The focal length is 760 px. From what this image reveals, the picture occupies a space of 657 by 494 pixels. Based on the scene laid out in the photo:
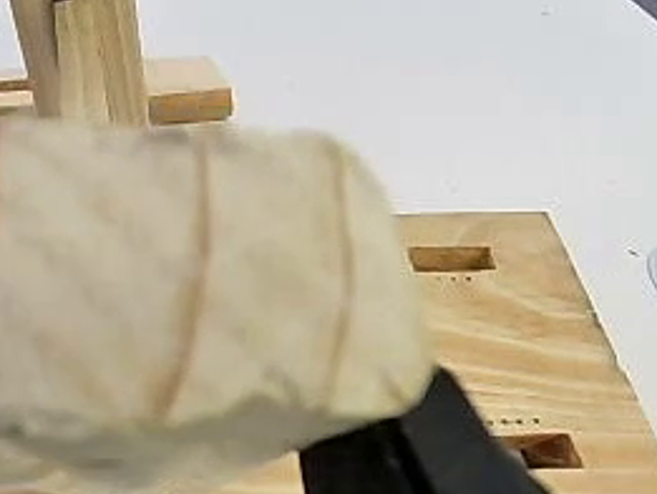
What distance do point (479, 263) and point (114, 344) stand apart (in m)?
0.268

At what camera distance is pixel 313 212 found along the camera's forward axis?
2.65 inches

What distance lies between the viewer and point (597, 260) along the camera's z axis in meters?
0.366

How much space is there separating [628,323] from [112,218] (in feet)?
1.041

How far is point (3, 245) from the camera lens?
0.058m

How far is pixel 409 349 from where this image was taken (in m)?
0.070

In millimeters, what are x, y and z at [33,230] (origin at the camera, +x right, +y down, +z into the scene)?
(-24, -1, 59)

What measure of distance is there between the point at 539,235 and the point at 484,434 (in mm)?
259

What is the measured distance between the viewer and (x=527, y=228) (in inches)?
12.79

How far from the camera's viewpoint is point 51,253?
59mm

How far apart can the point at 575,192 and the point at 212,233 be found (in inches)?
13.72

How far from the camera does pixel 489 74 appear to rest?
1.448 ft

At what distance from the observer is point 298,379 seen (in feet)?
0.209

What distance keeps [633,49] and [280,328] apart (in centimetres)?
45.0

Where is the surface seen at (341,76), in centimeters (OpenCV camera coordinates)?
(0.5, -9.1, 42.4)

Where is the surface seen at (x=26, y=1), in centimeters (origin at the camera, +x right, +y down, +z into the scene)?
(-5.5, -4.6, 13.3)

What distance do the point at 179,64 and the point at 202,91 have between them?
25 millimetres

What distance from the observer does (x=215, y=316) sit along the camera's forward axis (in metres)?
0.062
